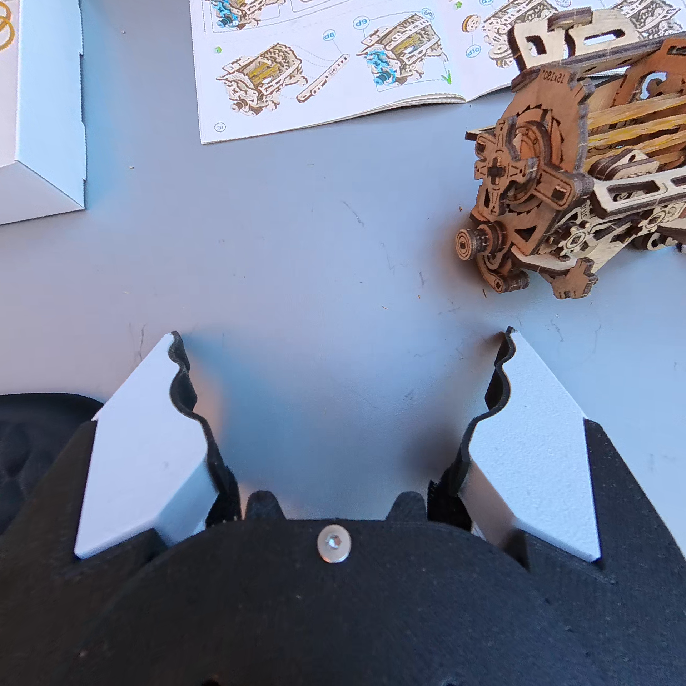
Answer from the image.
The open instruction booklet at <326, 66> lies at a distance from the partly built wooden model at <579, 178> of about seventeen centimetres.
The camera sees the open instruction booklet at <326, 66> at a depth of seventeen centimetres.
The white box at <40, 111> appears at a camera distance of fourteen centimetres.
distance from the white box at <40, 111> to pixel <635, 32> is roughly twenty-four centimetres
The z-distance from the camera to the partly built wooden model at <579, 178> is eight centimetres.
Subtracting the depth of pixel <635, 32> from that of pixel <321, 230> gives six centimetres.
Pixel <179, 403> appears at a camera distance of nine centimetres.
